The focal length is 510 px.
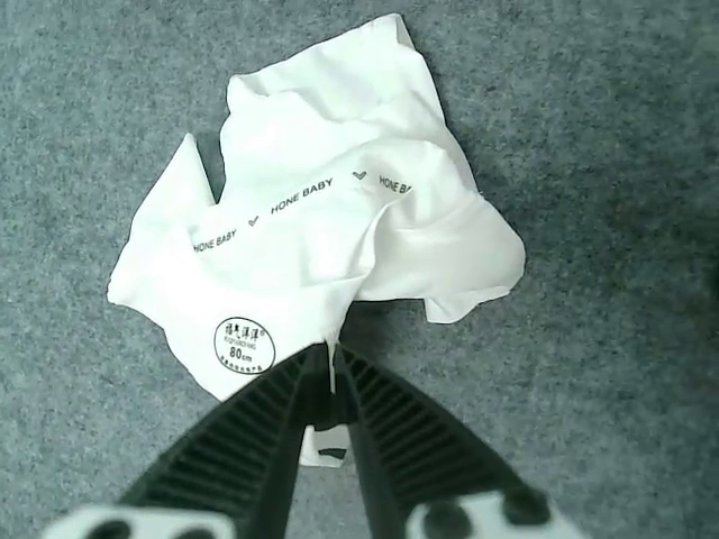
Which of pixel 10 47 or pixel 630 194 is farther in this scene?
pixel 10 47

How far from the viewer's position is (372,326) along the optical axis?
258 mm

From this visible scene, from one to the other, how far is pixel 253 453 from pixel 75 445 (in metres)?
0.249

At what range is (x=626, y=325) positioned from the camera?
0.777ft

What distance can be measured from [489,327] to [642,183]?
0.096 meters

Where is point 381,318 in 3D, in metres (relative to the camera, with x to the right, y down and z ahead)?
(0.012, 0.024, 0.257)

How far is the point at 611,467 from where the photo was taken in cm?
23.8

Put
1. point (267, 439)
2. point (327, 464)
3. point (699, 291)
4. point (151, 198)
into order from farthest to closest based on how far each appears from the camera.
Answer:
point (151, 198) → point (699, 291) → point (327, 464) → point (267, 439)

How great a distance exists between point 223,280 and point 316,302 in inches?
1.73

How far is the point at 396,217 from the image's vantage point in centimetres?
20.2

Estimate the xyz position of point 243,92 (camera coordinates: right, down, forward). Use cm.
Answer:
(-5.7, -8.8, 25.3)

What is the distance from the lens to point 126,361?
11.15 inches

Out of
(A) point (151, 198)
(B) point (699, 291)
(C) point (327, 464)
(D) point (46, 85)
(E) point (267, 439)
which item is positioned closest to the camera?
(E) point (267, 439)

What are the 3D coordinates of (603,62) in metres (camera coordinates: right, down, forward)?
(0.115, -0.097, 0.238)

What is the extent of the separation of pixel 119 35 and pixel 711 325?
0.336 meters

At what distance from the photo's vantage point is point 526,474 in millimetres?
245

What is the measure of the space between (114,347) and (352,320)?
13.7cm

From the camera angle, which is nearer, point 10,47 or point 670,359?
point 670,359

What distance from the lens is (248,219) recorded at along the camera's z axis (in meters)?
0.210

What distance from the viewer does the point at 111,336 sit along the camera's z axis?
285mm

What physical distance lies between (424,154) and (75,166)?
0.202 meters

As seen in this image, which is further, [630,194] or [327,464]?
[630,194]

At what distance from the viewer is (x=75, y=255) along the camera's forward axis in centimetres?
28.8
